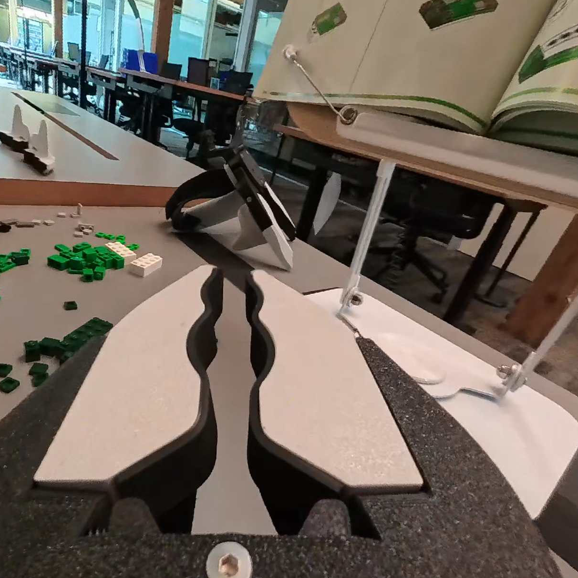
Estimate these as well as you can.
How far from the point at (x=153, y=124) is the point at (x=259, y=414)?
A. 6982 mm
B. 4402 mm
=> B.
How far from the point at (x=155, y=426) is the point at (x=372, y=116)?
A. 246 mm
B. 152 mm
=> A.
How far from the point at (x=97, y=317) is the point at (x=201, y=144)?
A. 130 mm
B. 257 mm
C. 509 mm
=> B.
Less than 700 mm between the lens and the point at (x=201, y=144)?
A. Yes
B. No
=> A.
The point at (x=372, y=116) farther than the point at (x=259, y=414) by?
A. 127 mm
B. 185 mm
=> B.
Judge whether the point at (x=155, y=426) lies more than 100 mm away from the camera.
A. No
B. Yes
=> A.
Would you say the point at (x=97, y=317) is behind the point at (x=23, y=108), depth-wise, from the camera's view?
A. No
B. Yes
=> A.
